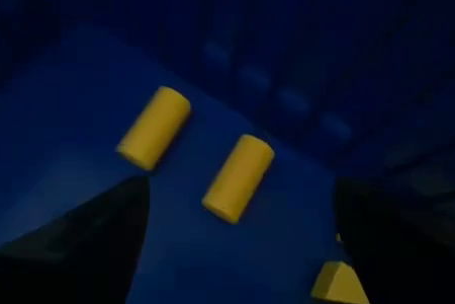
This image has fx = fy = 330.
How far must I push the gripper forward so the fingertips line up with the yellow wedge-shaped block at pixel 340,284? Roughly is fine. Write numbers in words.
Sixty-five millimetres.
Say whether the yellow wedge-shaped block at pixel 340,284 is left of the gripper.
No.
